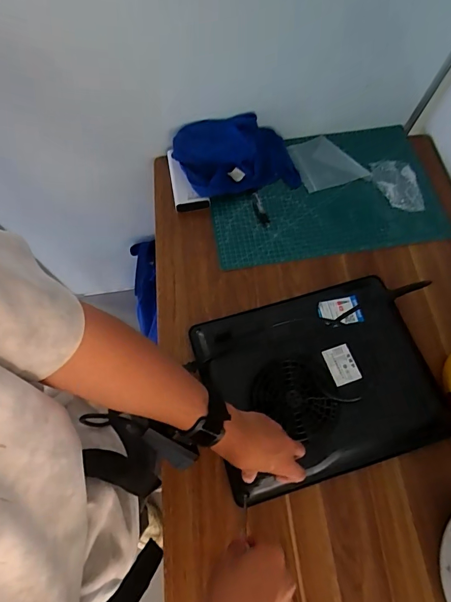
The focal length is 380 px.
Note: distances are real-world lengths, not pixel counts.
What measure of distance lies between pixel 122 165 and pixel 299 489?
2.536 feet

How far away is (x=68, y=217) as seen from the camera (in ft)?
3.525

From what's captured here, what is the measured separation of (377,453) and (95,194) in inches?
34.47

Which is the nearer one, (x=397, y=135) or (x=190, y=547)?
(x=190, y=547)

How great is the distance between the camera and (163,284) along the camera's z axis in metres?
0.685

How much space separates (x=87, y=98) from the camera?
0.695 metres

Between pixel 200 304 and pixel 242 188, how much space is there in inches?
10.03

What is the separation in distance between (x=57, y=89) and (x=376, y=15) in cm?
54.2

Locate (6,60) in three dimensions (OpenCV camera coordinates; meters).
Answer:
(-0.345, -0.378, 0.602)

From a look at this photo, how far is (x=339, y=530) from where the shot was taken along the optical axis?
0.524 meters

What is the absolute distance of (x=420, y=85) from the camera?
0.770m

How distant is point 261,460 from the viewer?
1.437ft

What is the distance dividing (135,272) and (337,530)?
912mm

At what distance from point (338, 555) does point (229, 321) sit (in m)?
0.362

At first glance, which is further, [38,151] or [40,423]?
[38,151]

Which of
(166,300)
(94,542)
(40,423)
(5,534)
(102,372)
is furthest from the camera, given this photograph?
(166,300)

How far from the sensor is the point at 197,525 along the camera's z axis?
519mm

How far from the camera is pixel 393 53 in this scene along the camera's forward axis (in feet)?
2.258

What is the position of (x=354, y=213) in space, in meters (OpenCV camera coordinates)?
(0.251, -0.171, 0.742)

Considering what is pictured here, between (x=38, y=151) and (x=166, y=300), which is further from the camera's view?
(x=38, y=151)

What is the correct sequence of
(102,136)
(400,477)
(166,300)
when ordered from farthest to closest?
1. (102,136)
2. (166,300)
3. (400,477)

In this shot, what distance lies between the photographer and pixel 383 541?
52.1cm

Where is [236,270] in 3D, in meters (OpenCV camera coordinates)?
(0.021, -0.055, 0.694)
